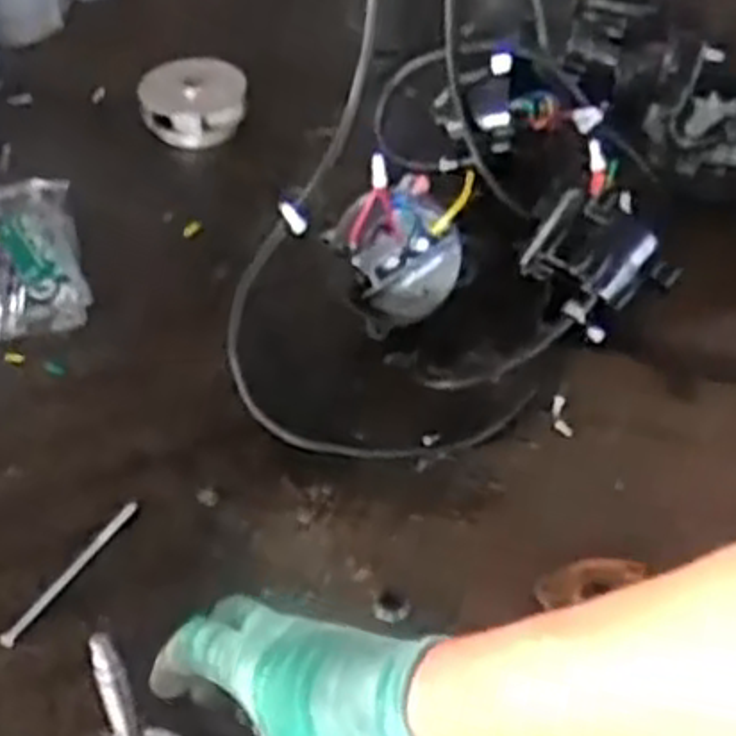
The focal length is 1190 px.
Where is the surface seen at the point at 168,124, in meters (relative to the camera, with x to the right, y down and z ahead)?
(-0.177, -0.215, 1.072)

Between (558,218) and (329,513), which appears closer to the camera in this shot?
(329,513)

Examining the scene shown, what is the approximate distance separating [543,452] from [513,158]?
295mm

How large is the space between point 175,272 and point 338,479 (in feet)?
0.829

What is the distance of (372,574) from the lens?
729mm

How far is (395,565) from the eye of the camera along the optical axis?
2.407 ft

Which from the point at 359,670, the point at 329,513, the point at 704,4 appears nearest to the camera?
the point at 359,670

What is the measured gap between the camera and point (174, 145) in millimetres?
1084

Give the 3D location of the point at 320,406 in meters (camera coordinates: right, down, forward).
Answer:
(-0.033, 0.027, 0.820)

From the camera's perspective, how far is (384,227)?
88.8 centimetres

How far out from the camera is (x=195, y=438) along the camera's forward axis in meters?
0.816

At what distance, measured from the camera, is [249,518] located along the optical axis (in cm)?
76.2

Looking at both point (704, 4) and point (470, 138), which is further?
point (704, 4)

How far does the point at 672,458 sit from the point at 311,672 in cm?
37.1

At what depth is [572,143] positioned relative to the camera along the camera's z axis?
3.275 feet

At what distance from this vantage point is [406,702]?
1.570 feet

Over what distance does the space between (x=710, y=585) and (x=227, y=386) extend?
1.544 ft

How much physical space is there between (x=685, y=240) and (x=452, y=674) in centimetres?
55.6

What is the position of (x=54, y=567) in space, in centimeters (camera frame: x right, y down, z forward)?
(-19.6, 12.5, 73.6)

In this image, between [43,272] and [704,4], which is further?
[704,4]

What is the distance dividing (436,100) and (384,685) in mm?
694

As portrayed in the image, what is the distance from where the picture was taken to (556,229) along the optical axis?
33.01 inches

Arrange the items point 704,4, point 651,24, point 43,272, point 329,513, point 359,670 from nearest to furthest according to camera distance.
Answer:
point 359,670
point 329,513
point 43,272
point 651,24
point 704,4
